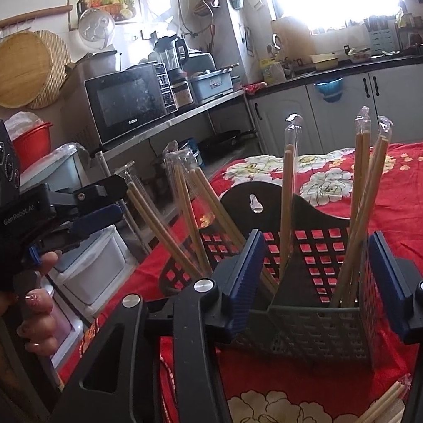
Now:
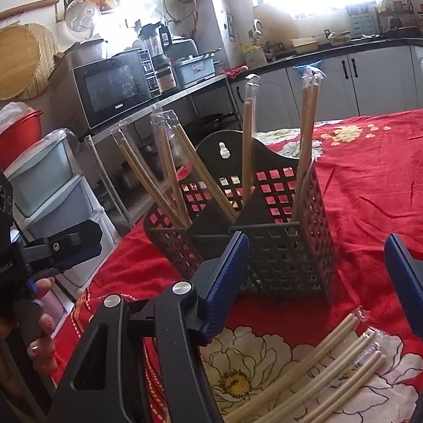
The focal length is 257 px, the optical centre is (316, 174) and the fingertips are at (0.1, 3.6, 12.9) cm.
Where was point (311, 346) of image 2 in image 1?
[355, 416]
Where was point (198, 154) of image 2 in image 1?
[223, 205]
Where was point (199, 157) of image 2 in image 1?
[224, 209]
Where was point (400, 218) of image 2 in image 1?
out of view
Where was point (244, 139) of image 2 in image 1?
[283, 196]
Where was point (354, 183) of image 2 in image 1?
[392, 226]
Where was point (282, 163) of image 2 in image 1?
[327, 224]
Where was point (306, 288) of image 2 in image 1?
[349, 356]
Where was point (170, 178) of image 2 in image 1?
[188, 226]
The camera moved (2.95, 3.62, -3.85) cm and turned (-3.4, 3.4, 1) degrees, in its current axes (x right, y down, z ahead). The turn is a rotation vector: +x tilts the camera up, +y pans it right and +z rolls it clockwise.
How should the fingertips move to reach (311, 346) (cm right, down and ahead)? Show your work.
Same point in image 1: (355, 416)
Lens distortion: too large to triangulate
Estimated depth: about 18.5 cm
Right of the camera: about -0.4 cm
Down from the camera: about 14.9 cm
Offset = (right, down, depth) - fingertips = (-0.4, 14.9, 18.5) - (0.1, 3.6, 12.9) = (-0.5, 11.3, 5.6) cm
Would the fingertips close on that exact spot? no
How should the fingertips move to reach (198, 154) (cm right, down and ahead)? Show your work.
Same point in image 1: (223, 205)
Lens distortion: too large to triangulate
Estimated depth: about 24.6 cm
Right of the camera: about -12.2 cm
Down from the camera: about -2.1 cm
Offset = (right, down, depth) - fingertips = (-12.2, -2.1, 24.6) - (0.1, 3.6, 12.9) = (-12.3, -5.7, 11.7) cm
Would the fingertips close on that exact spot? no
